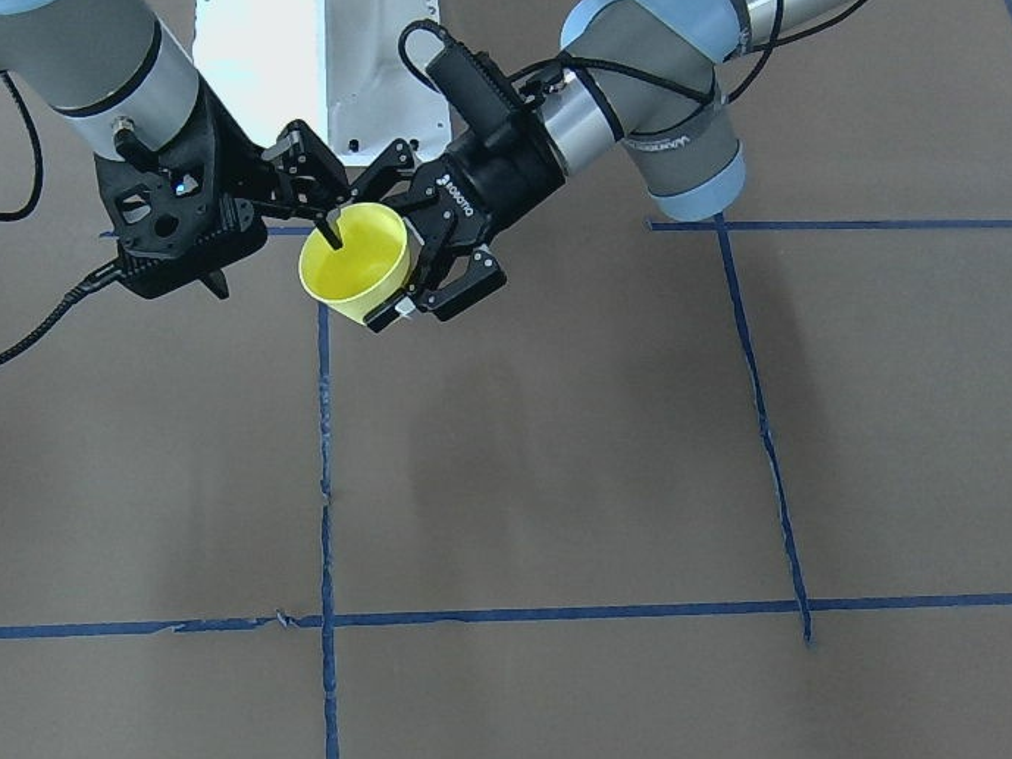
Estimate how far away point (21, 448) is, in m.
0.883
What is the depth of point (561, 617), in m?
0.845
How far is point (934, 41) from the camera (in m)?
1.137
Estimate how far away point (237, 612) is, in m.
0.833
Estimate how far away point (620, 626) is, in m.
0.843
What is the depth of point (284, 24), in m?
0.969
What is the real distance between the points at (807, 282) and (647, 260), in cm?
15.9
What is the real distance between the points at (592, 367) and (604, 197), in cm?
19.9
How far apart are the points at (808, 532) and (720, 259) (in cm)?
29.6
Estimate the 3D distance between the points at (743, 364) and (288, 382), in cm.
42.9
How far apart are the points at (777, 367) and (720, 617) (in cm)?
26.5
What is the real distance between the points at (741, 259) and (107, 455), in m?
0.640
